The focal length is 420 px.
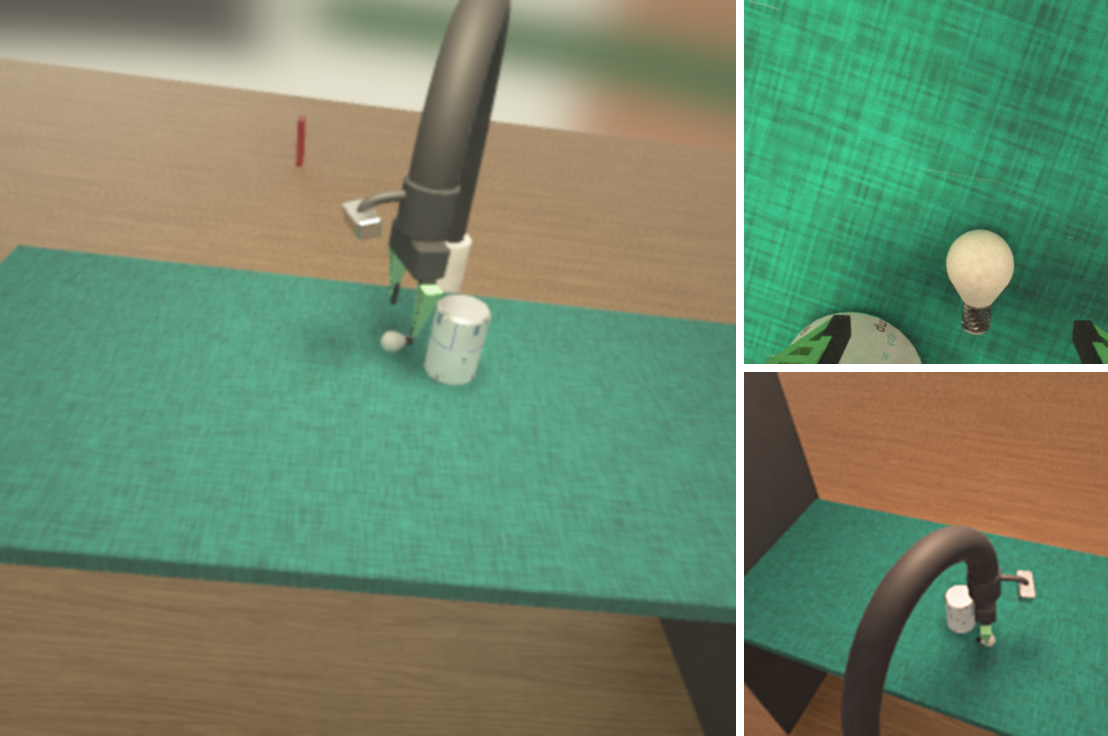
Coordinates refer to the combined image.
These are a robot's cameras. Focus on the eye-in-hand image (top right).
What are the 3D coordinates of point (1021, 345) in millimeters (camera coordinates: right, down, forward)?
(49, 85, 213)

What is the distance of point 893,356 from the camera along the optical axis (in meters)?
0.193

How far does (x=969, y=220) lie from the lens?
204mm

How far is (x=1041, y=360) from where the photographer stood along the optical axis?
0.213m

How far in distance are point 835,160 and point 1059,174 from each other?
109mm

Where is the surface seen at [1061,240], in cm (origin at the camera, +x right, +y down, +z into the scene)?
(6.7, 2.9, 20.1)

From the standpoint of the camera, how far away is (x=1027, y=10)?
0.185m

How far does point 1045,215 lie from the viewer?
200 millimetres

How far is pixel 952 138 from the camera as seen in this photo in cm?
19.9

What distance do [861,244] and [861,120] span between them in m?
0.062

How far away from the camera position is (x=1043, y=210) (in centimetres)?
20.0

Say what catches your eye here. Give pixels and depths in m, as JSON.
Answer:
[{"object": "bulb", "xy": [979, 275], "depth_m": 0.176}]

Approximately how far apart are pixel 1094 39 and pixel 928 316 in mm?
157

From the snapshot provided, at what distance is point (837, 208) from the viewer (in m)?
0.211
